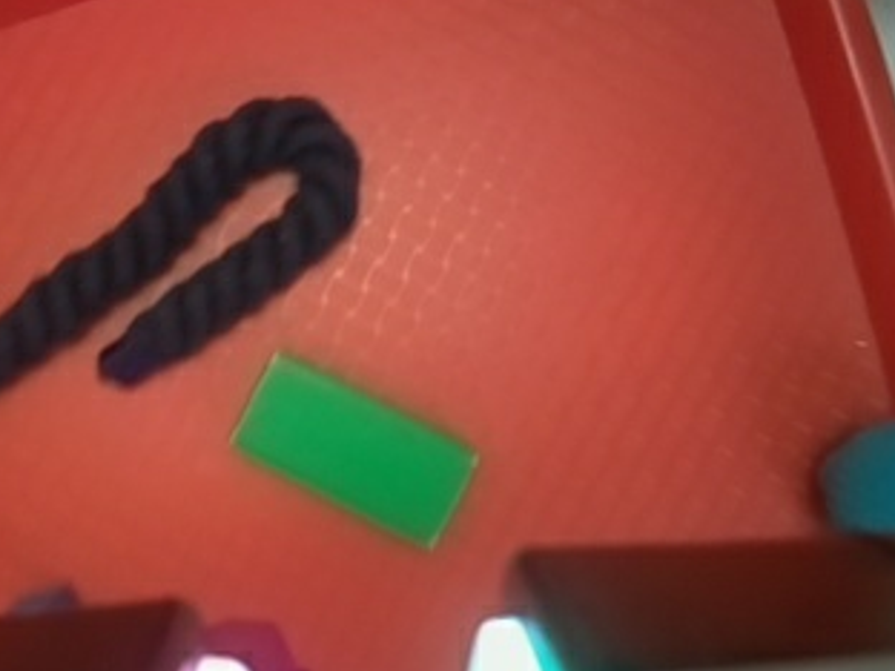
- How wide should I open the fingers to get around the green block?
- 0.029 meters
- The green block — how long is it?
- 0.059 meters
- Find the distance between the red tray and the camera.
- 0.261 meters
